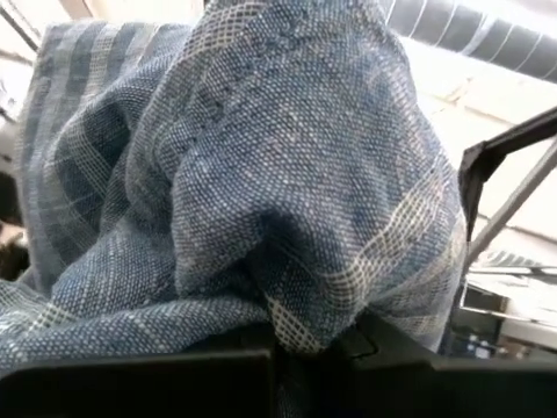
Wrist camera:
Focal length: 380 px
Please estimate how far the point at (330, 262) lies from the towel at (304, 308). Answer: About 10 mm.
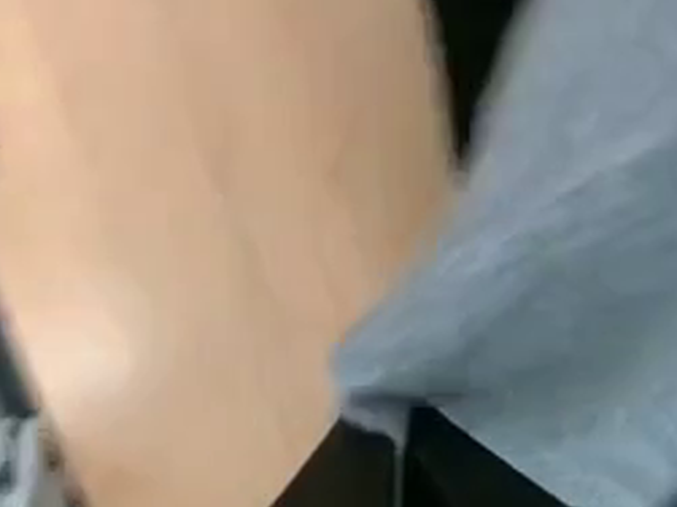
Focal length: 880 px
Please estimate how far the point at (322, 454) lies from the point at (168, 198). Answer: About 131 mm.
